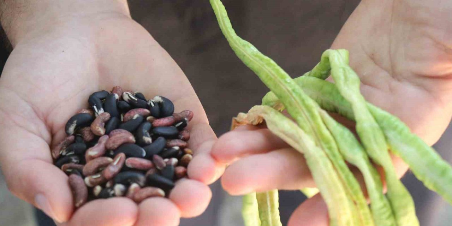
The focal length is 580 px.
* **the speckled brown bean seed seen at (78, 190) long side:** 1.2cm.
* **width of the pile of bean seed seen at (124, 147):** 5.9cm.
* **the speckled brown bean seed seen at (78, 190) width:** 0.6cm.
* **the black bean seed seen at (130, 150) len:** 1.2cm.
